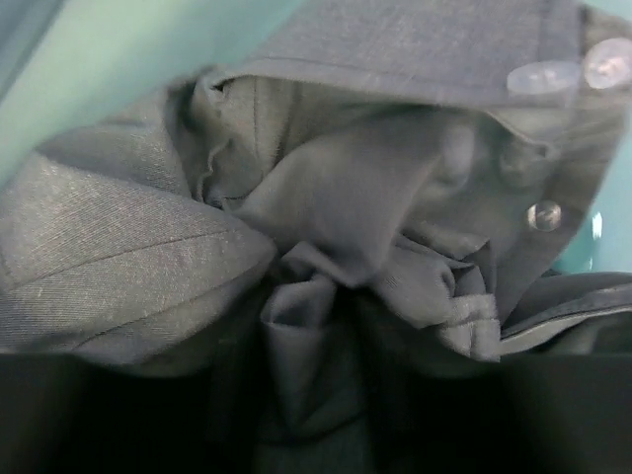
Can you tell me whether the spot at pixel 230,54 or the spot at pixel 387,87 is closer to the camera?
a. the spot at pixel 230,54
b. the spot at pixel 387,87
b
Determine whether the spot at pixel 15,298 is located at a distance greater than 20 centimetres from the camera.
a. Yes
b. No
b
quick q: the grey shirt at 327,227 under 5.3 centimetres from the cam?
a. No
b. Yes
a
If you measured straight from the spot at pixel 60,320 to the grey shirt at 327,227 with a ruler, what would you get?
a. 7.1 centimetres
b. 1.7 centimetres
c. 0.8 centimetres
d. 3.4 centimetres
a
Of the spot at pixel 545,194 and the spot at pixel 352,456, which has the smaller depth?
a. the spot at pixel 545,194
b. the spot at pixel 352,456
b
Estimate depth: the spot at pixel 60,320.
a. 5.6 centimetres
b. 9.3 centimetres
b
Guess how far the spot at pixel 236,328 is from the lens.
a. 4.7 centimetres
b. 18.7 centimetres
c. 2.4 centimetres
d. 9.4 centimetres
d
